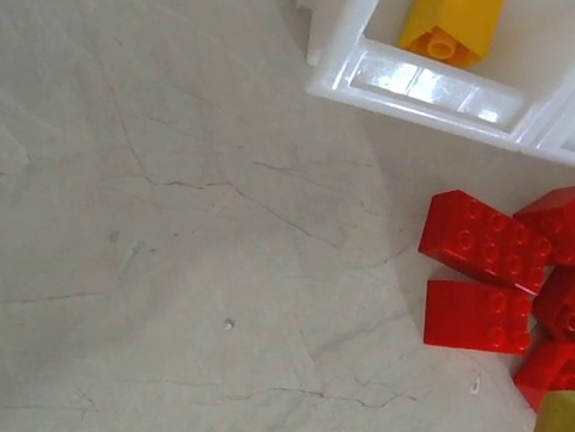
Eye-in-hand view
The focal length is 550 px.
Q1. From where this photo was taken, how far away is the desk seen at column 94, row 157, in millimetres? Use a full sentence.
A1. The range from the camera to the desk seen at column 94, row 157 is 218 mm.

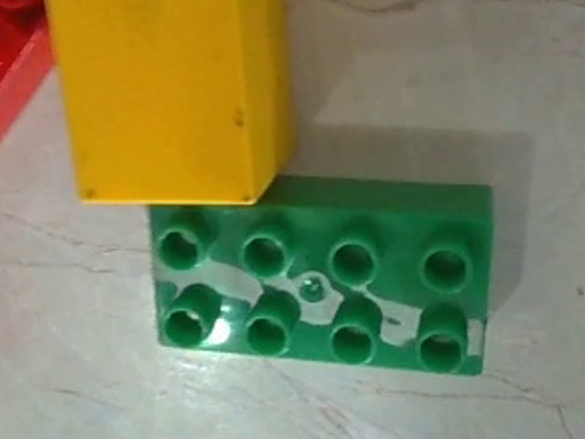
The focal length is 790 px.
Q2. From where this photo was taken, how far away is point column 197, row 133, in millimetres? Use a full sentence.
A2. The range from the camera to point column 197, row 133 is 127 mm.

